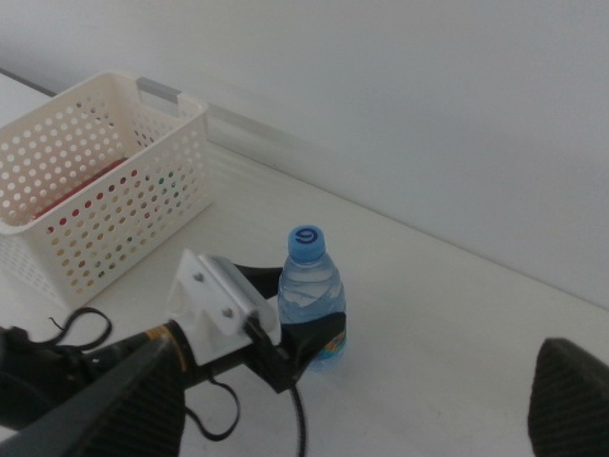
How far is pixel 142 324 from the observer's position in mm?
645

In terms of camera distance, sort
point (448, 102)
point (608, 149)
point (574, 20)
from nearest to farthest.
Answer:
point (574, 20)
point (608, 149)
point (448, 102)

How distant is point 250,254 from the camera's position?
0.71 m

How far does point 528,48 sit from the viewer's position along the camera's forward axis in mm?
489

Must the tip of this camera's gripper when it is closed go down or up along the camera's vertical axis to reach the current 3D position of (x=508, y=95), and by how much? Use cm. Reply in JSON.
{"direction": "up", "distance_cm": 15.5}

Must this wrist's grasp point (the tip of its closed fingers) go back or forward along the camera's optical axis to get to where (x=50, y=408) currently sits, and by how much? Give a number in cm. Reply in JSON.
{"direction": "forward", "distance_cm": 27.6}

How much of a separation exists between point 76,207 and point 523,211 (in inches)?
18.09

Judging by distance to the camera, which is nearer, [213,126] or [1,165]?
[1,165]

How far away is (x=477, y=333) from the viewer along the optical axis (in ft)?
2.00

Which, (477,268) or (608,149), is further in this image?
(477,268)

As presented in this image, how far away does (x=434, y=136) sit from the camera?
61.3 centimetres

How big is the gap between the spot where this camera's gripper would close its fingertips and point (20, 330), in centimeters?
33.5

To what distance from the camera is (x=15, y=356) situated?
37.4 cm

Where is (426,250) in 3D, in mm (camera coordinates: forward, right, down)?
(703, 151, 27)

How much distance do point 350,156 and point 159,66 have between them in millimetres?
342

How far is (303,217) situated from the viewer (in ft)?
2.49

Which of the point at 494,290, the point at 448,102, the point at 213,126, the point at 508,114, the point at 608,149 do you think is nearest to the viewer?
the point at 608,149

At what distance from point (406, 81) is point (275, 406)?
353 mm

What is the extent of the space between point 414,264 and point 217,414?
285 millimetres

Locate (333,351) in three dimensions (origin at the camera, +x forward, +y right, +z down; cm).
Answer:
(55.9, 2.8, 11.9)

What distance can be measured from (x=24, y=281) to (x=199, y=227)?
0.693ft

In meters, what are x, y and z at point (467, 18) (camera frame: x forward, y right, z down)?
(0.507, 0.145, -0.187)

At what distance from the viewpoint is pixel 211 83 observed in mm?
805

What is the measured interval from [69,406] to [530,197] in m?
0.56

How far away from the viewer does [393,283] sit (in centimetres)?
66.8

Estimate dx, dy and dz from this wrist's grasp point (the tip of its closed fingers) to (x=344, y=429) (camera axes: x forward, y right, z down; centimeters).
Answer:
(42.3, 2.7, 15.8)

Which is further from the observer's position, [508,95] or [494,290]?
[494,290]
